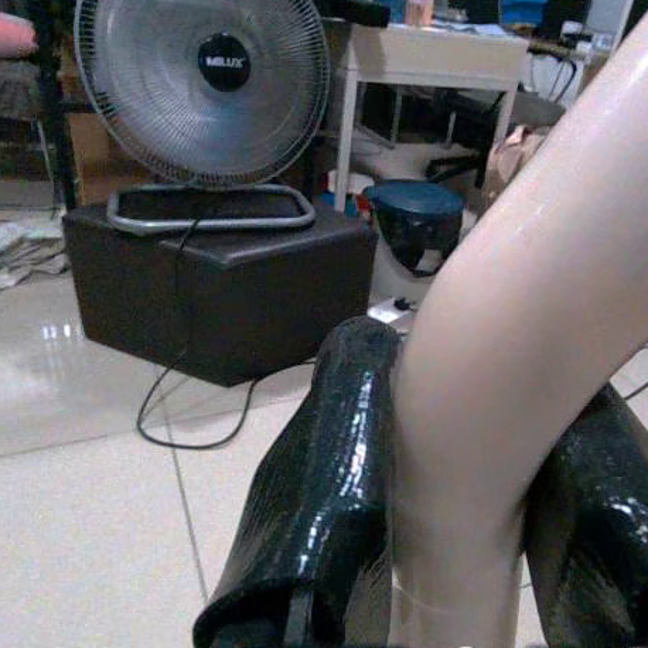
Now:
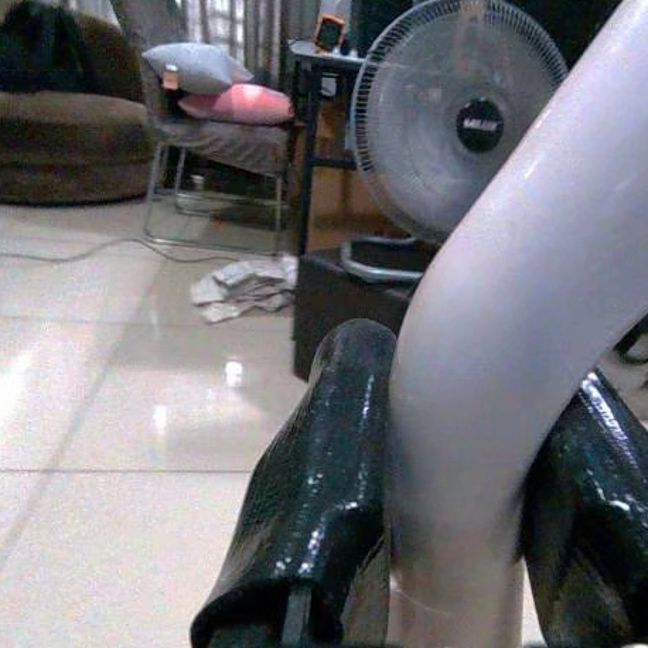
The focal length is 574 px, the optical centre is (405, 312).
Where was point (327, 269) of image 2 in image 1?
[95, 226]
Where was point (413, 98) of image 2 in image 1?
[146, 31]
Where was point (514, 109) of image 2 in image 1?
[259, 47]
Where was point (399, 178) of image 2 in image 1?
[149, 125]
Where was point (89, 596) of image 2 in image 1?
out of view
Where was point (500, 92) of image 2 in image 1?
[243, 28]
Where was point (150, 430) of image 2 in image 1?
out of view
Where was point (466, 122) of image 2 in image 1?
[208, 59]
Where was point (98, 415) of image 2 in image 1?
out of view
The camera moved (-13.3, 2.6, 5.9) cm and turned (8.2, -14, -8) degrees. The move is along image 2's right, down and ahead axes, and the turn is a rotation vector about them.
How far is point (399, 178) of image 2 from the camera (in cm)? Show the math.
Same point in image 1: (149, 125)
Lens distortion: small
Without the rotation = (149, 125) rotated by (-8.2, 14, 8) degrees = (329, 201)
Disparity in x = 329 - 399 = -70 px
Pixels from centre = 329 - 405 = -76 px
Depth = (focal length · move right - pixels from centre · move ahead) / disparity = (574 · (-13.3) - (-76) · 5.9) / (-70) = (-7634.2 - (-448.4)) / (-70) = -7185.8 / (-70) = 102.7 cm
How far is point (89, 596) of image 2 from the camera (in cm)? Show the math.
Same point in image 1: out of view, so can't triangulate
Depth by eye ≈ 75.8 cm
